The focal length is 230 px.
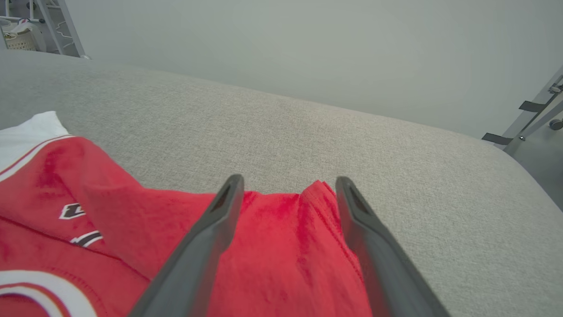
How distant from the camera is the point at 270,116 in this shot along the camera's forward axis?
30.7 centimetres

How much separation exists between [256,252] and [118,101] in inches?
10.17

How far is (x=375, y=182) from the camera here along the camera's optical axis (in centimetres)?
23.7

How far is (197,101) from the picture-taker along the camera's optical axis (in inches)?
11.96

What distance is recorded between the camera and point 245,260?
0.506ft

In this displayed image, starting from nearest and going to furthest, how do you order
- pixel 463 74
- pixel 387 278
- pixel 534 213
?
pixel 387 278, pixel 534 213, pixel 463 74

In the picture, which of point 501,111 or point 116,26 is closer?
point 501,111

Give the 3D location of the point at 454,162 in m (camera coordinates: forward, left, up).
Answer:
(0.294, -0.221, -0.006)

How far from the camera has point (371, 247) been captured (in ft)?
0.241

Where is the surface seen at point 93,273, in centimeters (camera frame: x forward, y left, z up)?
(13.6, 11.5, -7.1)

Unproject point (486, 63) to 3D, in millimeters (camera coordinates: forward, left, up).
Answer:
(422, -383, 177)

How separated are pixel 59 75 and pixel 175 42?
30.0 cm

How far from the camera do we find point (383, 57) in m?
0.461

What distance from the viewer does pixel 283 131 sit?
0.917ft

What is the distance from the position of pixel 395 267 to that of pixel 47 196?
226 mm

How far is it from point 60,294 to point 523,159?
167.4cm

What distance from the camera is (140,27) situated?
557mm

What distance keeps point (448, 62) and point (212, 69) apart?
1.685 feet

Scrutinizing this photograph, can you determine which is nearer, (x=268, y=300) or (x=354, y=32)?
(x=268, y=300)

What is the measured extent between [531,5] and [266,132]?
483 millimetres

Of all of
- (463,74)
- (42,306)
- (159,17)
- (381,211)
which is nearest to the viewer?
(42,306)

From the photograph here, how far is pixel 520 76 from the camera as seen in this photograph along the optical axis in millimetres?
420
